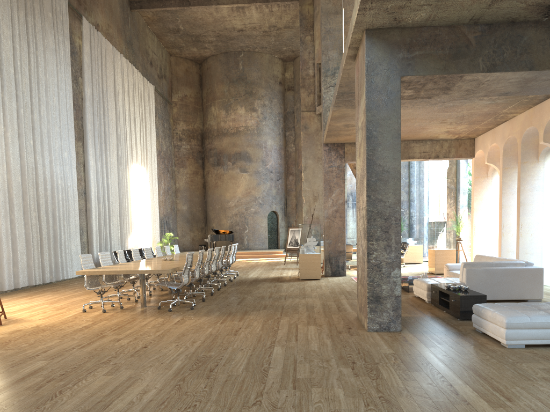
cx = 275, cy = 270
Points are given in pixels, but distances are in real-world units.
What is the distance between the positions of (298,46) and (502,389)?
2595 cm

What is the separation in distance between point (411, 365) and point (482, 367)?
25.9 inches

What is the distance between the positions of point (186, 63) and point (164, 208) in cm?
917

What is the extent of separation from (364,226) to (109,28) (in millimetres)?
16785

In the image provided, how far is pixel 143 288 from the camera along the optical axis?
878 centimetres

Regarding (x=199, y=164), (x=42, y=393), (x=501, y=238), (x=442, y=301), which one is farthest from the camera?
(x=199, y=164)

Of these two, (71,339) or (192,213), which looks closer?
(71,339)

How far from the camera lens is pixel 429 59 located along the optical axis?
233 inches

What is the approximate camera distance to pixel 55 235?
44.8 feet

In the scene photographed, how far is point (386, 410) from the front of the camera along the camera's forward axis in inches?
137

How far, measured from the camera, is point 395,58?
5.93m

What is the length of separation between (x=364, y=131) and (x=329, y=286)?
5725mm

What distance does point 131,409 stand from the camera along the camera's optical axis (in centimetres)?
363

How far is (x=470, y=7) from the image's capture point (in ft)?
17.7

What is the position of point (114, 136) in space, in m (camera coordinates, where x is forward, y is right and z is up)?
(18.17, -6.19, 5.14)

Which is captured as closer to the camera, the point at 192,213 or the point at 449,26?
the point at 449,26

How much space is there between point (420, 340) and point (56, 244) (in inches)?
453

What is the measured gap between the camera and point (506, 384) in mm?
4011

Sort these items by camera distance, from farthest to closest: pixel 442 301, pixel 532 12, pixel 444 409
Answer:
pixel 442 301 → pixel 532 12 → pixel 444 409

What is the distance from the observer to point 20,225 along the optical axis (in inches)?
473

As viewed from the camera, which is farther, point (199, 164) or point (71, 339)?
point (199, 164)

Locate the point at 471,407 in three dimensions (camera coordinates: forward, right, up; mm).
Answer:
(3516, 1466, -1027)

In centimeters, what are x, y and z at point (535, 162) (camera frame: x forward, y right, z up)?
(1058, 583, 240)
